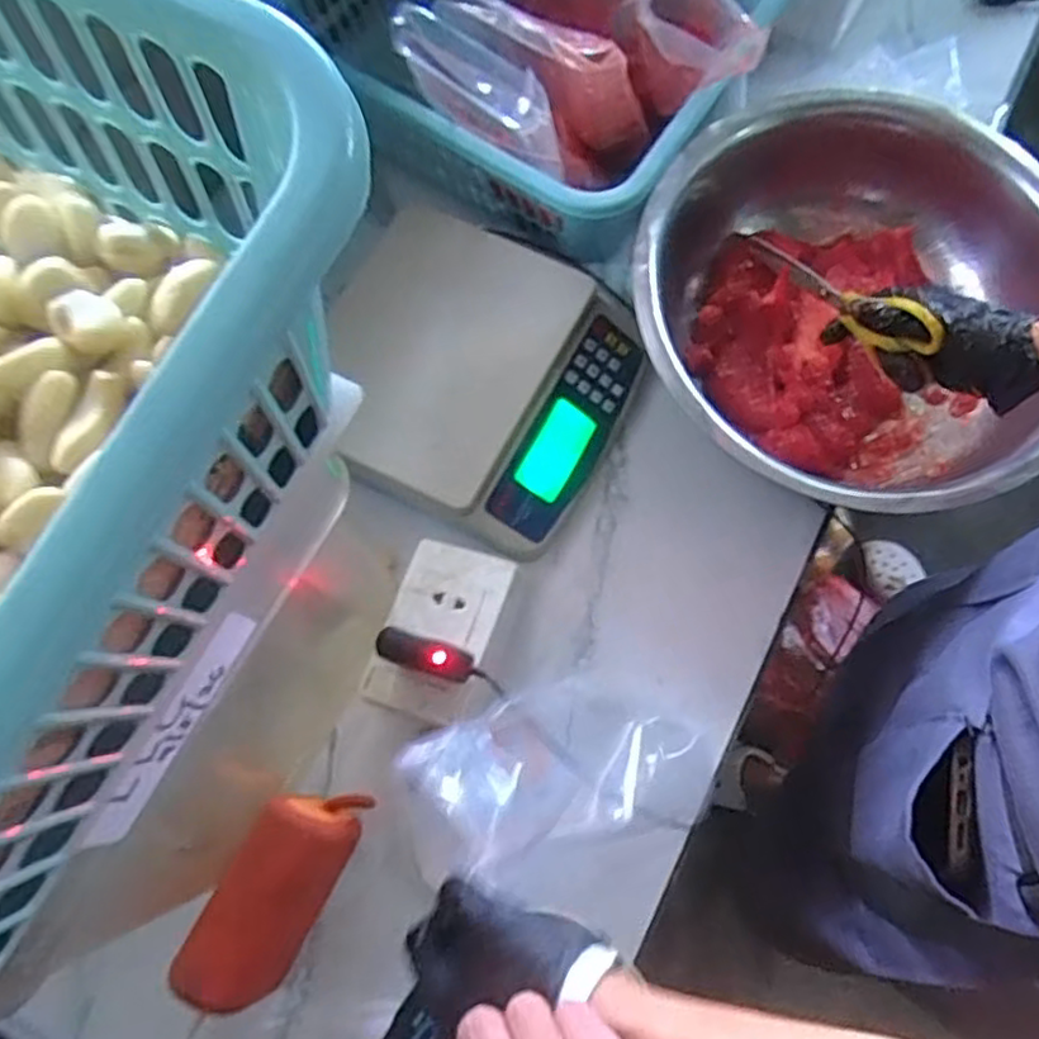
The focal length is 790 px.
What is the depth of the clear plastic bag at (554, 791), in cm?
50.3
